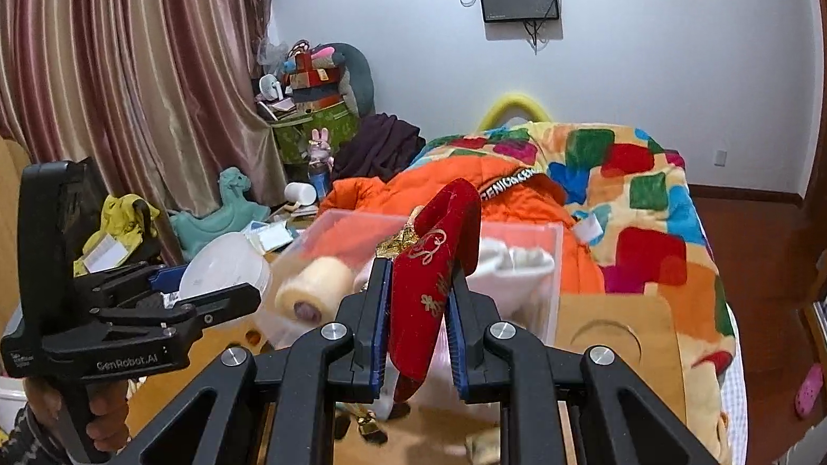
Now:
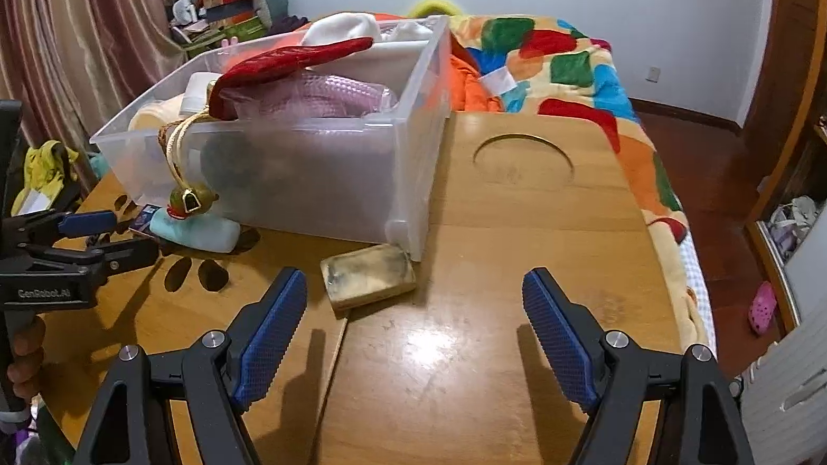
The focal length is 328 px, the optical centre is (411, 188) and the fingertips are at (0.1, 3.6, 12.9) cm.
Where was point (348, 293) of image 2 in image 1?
[484, 460]
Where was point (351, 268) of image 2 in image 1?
[487, 443]
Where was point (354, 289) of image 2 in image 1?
[489, 457]
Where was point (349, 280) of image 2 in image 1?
[486, 451]
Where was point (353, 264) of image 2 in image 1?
[489, 440]
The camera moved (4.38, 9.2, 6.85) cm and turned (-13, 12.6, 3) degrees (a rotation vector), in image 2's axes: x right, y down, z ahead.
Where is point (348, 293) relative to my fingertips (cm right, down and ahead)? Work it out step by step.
Match in image 1: (484, 460)
Lens distortion: too large to triangulate
Depth by eye ≈ 13.0 cm
Right of the camera ≈ -2.6 cm
Down from the camera ≈ 4.4 cm
From the fingertips = (right, down, depth) - fingertips = (-2.6, 4.4, 13.0) - (0.1, 3.6, 12.9) = (-2.7, 0.8, 0.1) cm
Is that point where the fingertips would close? maybe
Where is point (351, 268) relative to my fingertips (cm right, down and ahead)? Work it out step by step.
Match in image 1: (487, 443)
Lens distortion: too large to triangulate
Depth by eye ≈ 13.9 cm
Right of the camera ≈ -2.7 cm
Down from the camera ≈ 3.5 cm
From the fingertips = (right, down, depth) - fingertips = (-2.7, 3.5, 13.9) - (0.1, 3.6, 12.9) = (-2.8, -0.1, 1.0) cm
Is that point where the fingertips would close? maybe
